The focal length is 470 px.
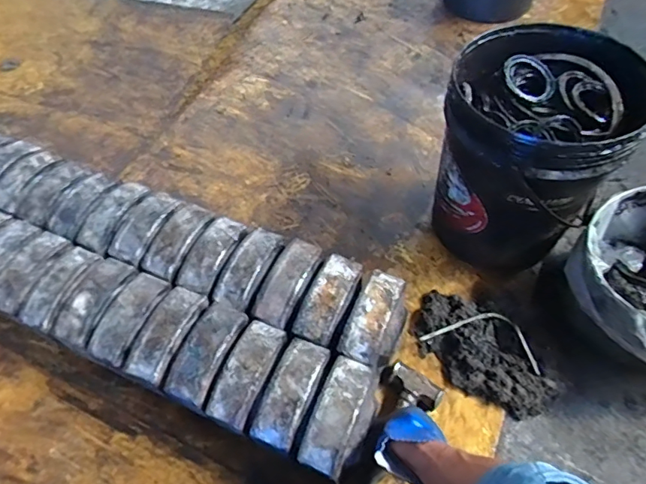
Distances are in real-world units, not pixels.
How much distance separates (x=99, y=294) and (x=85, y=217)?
0.193 meters

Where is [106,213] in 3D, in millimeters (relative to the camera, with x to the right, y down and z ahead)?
(-427, -56, 915)

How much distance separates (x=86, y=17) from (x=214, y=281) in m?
1.364

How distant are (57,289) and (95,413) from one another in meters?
0.263

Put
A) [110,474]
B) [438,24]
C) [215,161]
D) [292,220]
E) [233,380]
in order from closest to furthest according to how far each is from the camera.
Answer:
[233,380], [110,474], [292,220], [215,161], [438,24]

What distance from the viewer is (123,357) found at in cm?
77.3

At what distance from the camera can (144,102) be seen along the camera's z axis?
139.0 cm

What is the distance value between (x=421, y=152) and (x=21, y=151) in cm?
98.9

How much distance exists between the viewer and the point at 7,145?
105.1cm

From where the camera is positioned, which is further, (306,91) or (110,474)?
(306,91)

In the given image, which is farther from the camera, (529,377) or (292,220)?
(292,220)

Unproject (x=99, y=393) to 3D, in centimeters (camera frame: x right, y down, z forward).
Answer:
(-44.6, 30.2, 93.0)

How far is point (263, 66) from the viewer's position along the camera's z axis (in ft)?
4.894

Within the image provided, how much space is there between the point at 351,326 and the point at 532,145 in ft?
1.299

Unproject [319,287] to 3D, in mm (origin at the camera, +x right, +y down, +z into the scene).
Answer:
(-7, 78, 806)

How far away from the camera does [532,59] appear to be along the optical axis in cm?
92.8

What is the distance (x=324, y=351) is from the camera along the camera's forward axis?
76.4 centimetres

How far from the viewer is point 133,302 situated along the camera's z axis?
810 millimetres

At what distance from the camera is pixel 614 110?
3.028 feet

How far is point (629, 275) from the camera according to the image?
0.969m

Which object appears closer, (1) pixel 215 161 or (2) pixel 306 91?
(1) pixel 215 161

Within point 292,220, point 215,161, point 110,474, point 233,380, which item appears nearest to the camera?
point 233,380

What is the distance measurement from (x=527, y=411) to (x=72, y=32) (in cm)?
178.9
